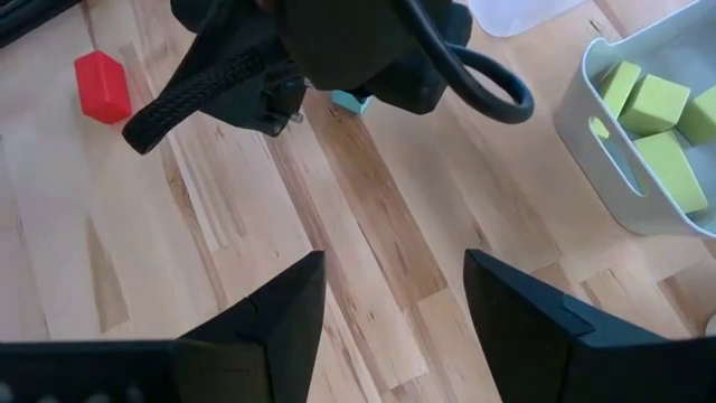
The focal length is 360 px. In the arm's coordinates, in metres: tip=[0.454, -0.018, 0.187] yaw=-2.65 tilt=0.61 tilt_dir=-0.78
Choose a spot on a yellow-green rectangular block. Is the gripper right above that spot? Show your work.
Yellow-green rectangular block: at (697, 122)
Spot straight below the gripper: (425, 276)
Error right in the picture ≈ 0.198 m
Error up in the picture ≈ 0.107 m
Picture right, in the arm's axes = (cos(yaw), sin(yaw)) = (cos(-2.65), sin(-2.65)) = (-0.882, -0.472)
Picture up, in the arm's axes = (-sin(yaw), cos(yaw)) = (0.472, -0.882)
Move = error right · picture right + error up · picture up = 0.198 · (-0.882, -0.472) + 0.107 · (0.472, -0.882) = (-0.124, -0.188) m
Goal = tip + move = (0.454, -0.018) + (-0.124, -0.188) = (0.330, -0.206) m
Length of the move = √((-0.124)² + (-0.188)²) = 0.225 m
Lined up (within 0.02 m)? 0.225 ≥ 0.02, so no
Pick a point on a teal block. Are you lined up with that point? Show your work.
Teal block: at (347, 102)
Spot straight below the gripper: (425, 276)
Error right in the picture ≈ -0.064 m
Error up in the picture ≈ 0.152 m
Picture right, in the arm's axes = (cos(yaw), sin(yaw)) = (cos(-2.65), sin(-2.65)) = (-0.882, -0.472)
Picture up, in the arm's axes = (-sin(yaw), cos(yaw)) = (0.472, -0.882)
Move = error right · picture right + error up · picture up = -0.064 · (-0.882, -0.472) + 0.152 · (0.472, -0.882) = (0.128, -0.104) m
Goal = tip + move = (0.454, -0.018) + (0.128, -0.104) = (0.582, -0.122) m
Length of the move = √(0.128² + (-0.104)²) = 0.165 m
Lined up (within 0.02 m)? 0.165 ≥ 0.02, so no
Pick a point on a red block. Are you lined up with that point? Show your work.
Red block: at (105, 104)
Spot straight below the gripper: (425, 276)
Error right in the picture ≈ -0.294 m
Error up in the picture ≈ 0.160 m
Picture right, in the arm's axes = (cos(yaw), sin(yaw)) = (cos(-2.65), sin(-2.65)) = (-0.882, -0.472)
Picture up, in the arm's axes = (-sin(yaw), cos(yaw)) = (0.472, -0.882)
Move = error right · picture right + error up · picture up = -0.294 · (-0.882, -0.472) + 0.160 · (0.472, -0.882) = (0.335, -0.002) m
Goal = tip + move = (0.454, -0.018) + (0.335, -0.002) = (0.789, -0.020) m
Length of the move = √(0.335² + (-0.002)²) = 0.335 m
Lined up (within 0.02 m)? 0.335 ≥ 0.02, so no
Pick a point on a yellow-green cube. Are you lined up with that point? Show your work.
Yellow-green cube: at (660, 147)
Spot straight below the gripper: (425, 276)
Error right in the picture ≈ 0.175 m
Error up in the picture ≈ 0.092 m
Picture right, in the arm's axes = (cos(yaw), sin(yaw)) = (cos(-2.65), sin(-2.65)) = (-0.882, -0.472)
Picture up, in the arm's axes = (-sin(yaw), cos(yaw)) = (0.472, -0.882)
Move = error right · picture right + error up · picture up = 0.175 · (-0.882, -0.472) + 0.092 · (0.472, -0.882) = (-0.111, -0.164) m
Goal = tip + move = (0.454, -0.018) + (-0.111, -0.164) = (0.343, -0.182) m
Length of the move = √((-0.111)² + (-0.164)²) = 0.198 m
Lined up (within 0.02 m)? 0.198 ≥ 0.02, so no
